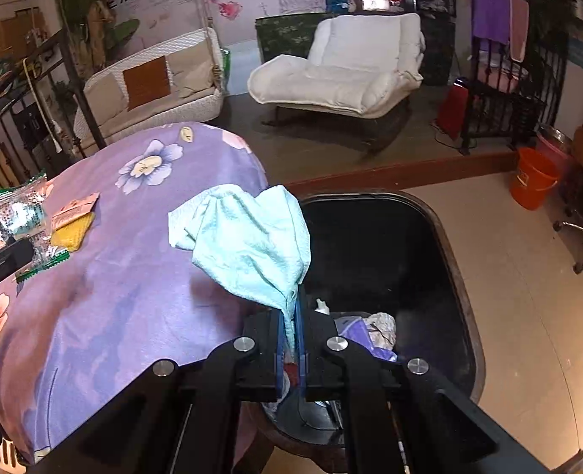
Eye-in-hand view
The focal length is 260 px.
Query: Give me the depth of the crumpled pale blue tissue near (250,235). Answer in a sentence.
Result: The distance between the lens and the crumpled pale blue tissue near (250,235) is 0.116m.
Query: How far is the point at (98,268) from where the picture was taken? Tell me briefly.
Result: The camera depth at the point at (98,268) is 0.237m.
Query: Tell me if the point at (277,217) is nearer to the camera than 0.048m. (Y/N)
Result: N.
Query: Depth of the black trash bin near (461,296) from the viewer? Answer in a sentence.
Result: The range from the camera to the black trash bin near (461,296) is 0.209m.
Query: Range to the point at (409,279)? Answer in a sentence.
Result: From the viewpoint of this photo, the point at (409,279) is 0.347m away.
